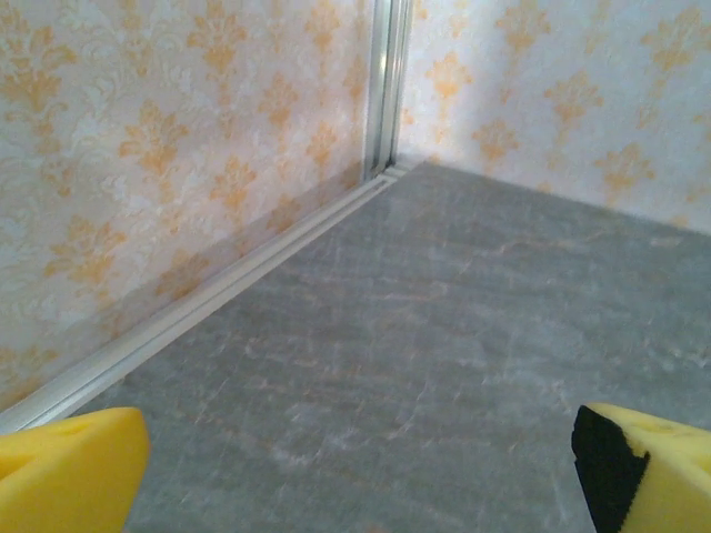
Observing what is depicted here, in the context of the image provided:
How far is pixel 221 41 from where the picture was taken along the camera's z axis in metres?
0.339

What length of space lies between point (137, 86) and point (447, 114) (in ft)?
1.234

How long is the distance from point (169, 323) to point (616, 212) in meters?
0.453

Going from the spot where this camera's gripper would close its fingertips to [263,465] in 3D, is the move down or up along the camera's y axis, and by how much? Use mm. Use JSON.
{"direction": "down", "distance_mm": 63}

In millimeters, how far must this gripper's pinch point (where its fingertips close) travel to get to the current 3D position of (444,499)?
141

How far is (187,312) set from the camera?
308 millimetres

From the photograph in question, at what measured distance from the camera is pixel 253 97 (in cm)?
38.9

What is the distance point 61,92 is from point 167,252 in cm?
14.2

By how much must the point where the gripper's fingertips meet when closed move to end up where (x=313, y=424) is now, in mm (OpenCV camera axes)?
(-21, 50, 142)

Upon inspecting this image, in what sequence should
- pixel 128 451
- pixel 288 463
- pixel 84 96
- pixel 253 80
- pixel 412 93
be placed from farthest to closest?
pixel 412 93
pixel 253 80
pixel 84 96
pixel 288 463
pixel 128 451

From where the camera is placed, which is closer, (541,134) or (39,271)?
(39,271)

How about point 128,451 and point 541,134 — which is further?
point 541,134

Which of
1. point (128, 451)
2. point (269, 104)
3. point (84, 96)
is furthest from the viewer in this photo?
point (269, 104)

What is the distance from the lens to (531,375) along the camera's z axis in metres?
0.270

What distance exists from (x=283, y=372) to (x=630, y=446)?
0.213 m

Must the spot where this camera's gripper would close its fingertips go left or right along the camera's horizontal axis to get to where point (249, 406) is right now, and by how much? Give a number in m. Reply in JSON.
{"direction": "left", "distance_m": 0.057}

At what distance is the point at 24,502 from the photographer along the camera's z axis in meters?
0.064

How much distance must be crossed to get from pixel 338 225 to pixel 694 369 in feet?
0.949

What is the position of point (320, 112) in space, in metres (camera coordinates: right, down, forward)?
(-0.033, -0.172, 0.483)

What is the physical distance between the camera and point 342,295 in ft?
1.077

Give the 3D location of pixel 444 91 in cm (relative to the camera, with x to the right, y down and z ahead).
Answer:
(11.7, -21.7, 53.8)

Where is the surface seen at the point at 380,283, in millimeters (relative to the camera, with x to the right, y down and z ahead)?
(24, 13, 342)

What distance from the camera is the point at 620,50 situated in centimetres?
42.9

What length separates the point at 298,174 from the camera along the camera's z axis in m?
0.487

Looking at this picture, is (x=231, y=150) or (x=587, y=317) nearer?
(x=587, y=317)

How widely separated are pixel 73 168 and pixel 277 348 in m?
0.173

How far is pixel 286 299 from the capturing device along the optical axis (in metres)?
0.322
